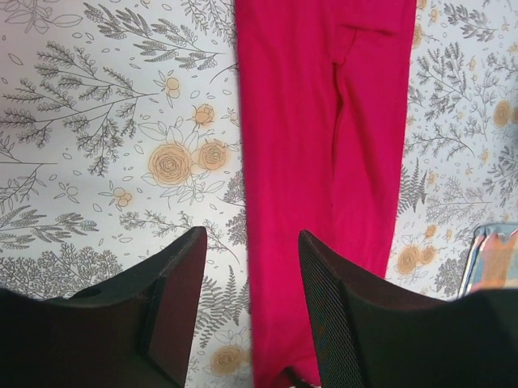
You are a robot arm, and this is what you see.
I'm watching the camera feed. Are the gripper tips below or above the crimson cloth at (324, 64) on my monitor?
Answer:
below
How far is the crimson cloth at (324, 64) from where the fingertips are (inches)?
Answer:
9.8 inches
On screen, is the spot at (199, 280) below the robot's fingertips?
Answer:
yes
